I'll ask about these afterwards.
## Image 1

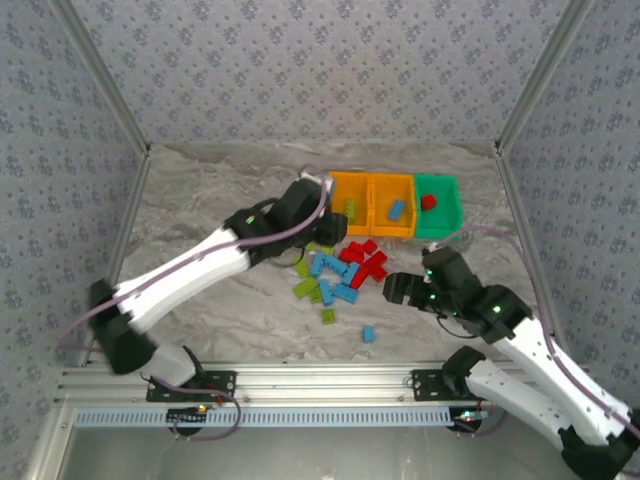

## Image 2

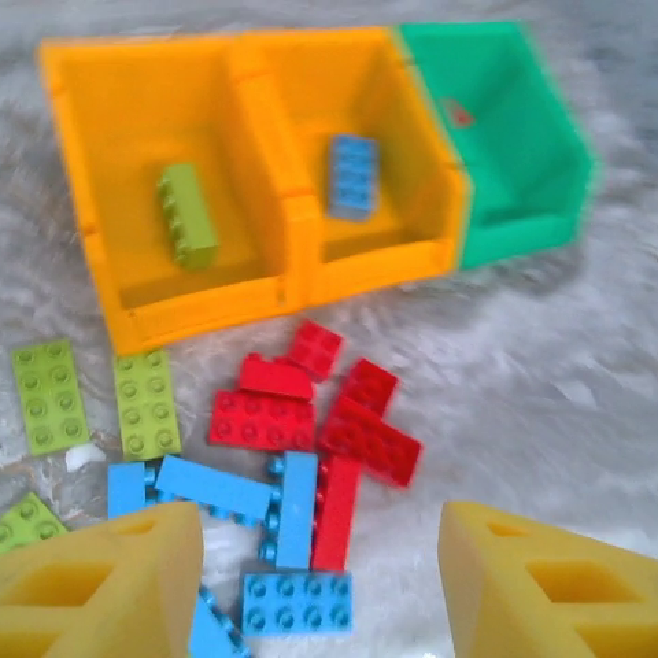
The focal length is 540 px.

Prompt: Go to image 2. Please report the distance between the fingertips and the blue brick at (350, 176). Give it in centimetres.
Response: approx. 34.5cm

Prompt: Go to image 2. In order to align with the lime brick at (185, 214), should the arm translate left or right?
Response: left

